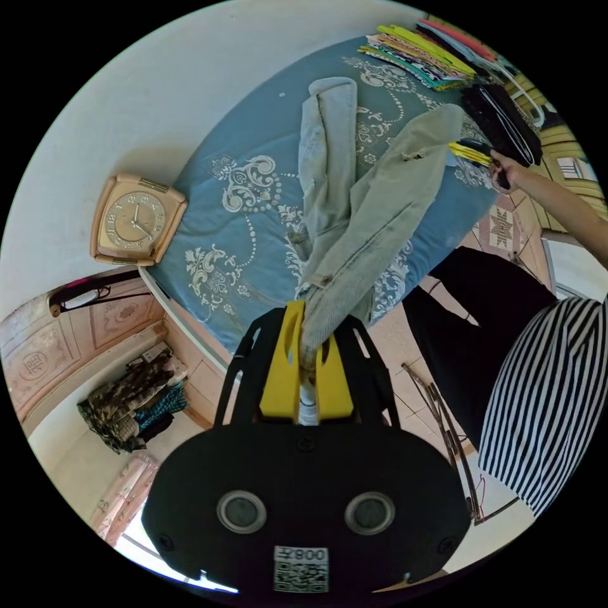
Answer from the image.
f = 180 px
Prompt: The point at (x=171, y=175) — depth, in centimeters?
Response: Roughly 56.8 cm.

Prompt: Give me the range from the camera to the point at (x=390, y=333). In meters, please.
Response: Roughly 1.346 m.

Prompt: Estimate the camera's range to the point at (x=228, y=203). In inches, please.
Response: Roughly 24.8 in.

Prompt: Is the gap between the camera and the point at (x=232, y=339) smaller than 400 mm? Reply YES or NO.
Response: NO.

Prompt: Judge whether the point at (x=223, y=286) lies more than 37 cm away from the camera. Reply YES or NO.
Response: YES.

